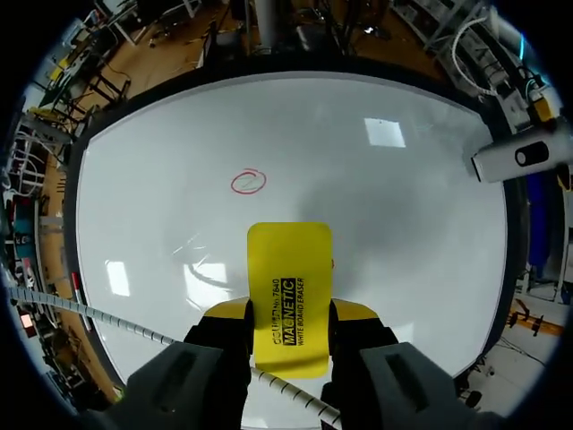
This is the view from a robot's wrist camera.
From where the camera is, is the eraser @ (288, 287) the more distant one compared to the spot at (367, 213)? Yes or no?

No

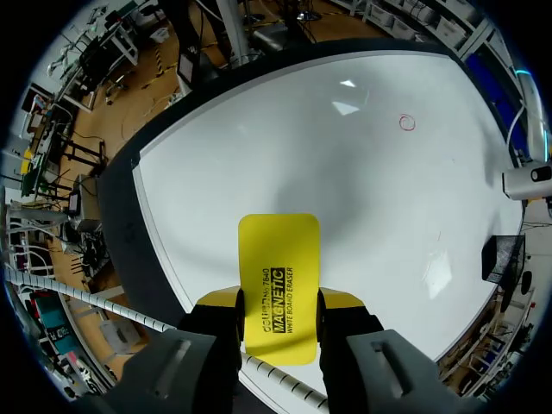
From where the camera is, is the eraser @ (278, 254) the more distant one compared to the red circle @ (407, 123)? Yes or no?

No

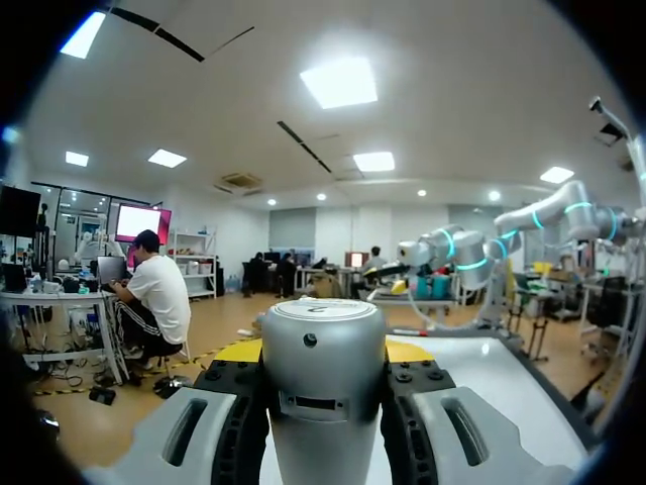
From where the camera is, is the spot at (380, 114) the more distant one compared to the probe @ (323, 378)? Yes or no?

Yes

